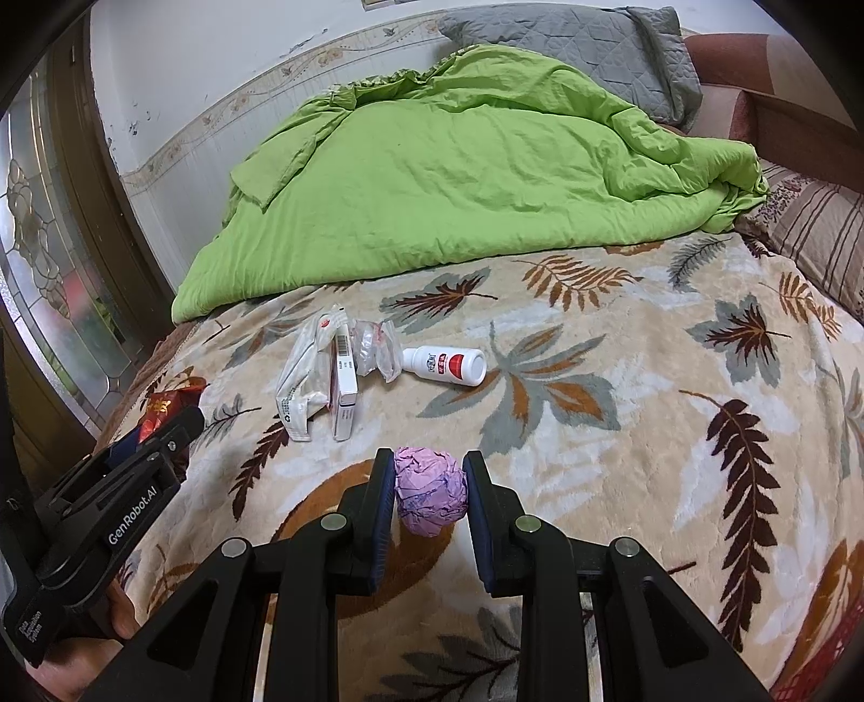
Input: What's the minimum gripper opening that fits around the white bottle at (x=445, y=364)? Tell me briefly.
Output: 30 millimeters wide.
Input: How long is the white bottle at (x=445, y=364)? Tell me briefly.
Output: around 74 millimeters
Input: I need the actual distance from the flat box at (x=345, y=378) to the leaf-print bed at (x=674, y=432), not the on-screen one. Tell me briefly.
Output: 250 millimeters or so.
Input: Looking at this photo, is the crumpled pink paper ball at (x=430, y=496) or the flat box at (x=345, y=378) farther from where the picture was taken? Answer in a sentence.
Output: It would be the flat box.
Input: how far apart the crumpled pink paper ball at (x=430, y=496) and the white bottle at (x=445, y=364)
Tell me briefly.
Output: Looks like 173 millimeters.
